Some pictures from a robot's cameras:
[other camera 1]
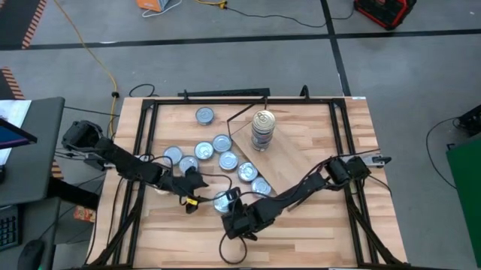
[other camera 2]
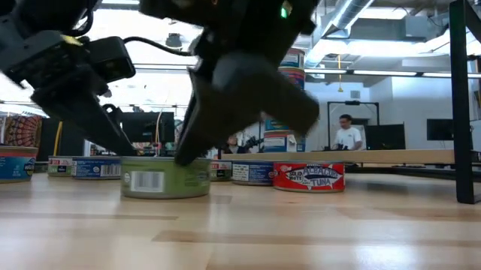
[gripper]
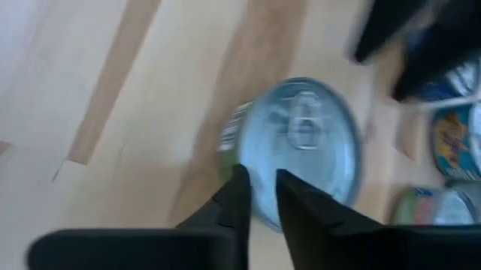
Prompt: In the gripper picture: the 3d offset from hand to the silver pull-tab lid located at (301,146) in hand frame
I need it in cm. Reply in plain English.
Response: Looks like 2.1 centimeters to the right, 0.4 centimeters up and 2.6 centimeters forward.

